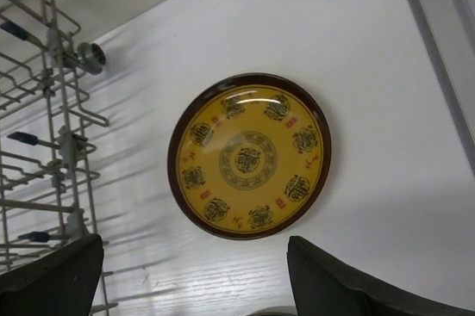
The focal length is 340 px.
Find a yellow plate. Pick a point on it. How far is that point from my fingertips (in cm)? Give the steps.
Where the fingertips would meet: pixel (193, 243), depth ~ 14.9 cm
Yellow plate: pixel (249, 150), depth ~ 31.2 cm
Ahead = object depth - fingertip depth = 31.2 - 14.9 = 16.3 cm
Right of the fingertips ~ 4.5 cm
Down from the fingertips ~ -6.5 cm
Straight-line distance = sqrt(ahead**2 + right**2 + down**2) = sqrt(16.3**2 + 4.5**2 + (-6.5)**2) = 18.1 cm
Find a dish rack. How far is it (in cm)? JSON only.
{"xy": [4, 204], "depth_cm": 23.6}
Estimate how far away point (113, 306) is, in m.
0.32
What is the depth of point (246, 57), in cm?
32.6
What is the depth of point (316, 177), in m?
0.28
